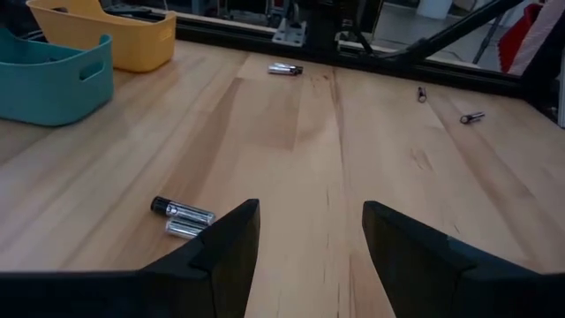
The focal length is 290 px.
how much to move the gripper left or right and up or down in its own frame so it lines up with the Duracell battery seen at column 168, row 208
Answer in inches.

Move 3.4 in left and 1.5 in down.

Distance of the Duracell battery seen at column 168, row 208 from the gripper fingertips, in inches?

Approximately 4.6 in.

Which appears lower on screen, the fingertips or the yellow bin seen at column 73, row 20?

In the photo, the fingertips appear lower than the yellow bin seen at column 73, row 20.

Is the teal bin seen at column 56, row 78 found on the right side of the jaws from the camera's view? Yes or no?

no

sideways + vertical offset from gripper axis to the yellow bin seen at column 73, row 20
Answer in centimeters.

Shift 24.9 cm left and 9.6 cm up.

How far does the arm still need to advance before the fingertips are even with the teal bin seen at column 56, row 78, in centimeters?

That'd be 13.5 cm.

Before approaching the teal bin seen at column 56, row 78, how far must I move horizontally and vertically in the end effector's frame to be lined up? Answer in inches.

Move 7.5 in left and 1.6 in up.

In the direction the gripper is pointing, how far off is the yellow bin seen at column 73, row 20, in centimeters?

It's 25.7 cm.

